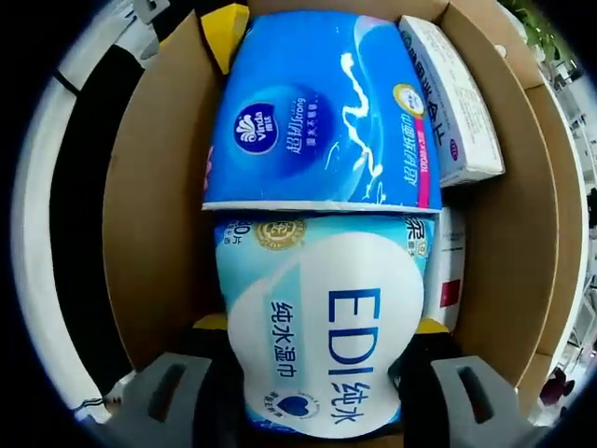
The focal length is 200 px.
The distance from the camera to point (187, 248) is 3.0 inches.
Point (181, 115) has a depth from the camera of 2.5 inches.
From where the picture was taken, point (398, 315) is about 2.5 inches away.
